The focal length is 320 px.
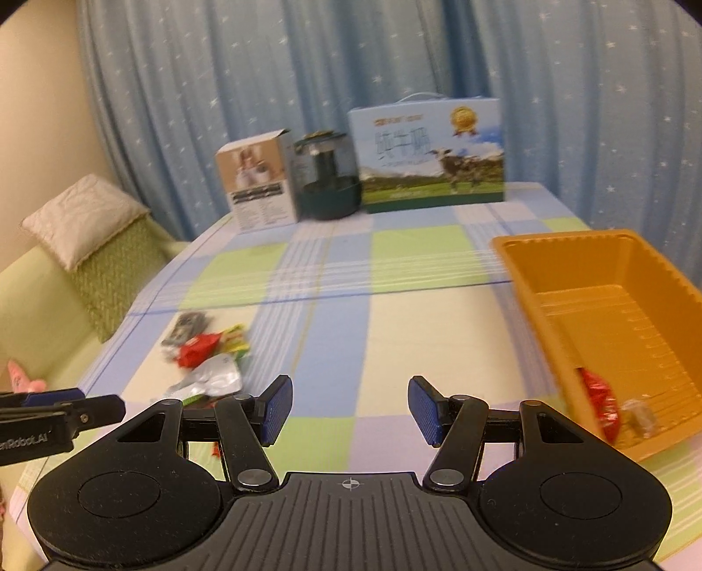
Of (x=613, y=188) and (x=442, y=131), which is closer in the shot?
(x=442, y=131)

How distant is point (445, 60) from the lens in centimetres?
56.8

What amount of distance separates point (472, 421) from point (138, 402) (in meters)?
0.38

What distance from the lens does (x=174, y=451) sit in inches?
2.40

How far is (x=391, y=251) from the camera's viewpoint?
0.48 meters

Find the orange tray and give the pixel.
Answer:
[518,259]

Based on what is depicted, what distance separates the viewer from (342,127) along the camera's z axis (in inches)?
32.50

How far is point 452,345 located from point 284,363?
172 millimetres

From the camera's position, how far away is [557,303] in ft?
1.06

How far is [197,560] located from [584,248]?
16.70 inches

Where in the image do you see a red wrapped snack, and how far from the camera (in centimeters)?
[601,406], 17.9 centimeters

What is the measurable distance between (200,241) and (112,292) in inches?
25.68

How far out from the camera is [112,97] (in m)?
0.99

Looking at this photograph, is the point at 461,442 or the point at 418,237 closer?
the point at 461,442

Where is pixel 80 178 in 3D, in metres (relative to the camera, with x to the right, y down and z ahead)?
(-1.290, -0.604, 1.108)

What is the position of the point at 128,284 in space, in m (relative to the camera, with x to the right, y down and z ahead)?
(-0.843, -0.073, 1.061)

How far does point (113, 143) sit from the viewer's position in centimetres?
113.2

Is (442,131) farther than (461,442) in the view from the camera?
Yes

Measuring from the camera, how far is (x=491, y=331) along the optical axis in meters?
0.32
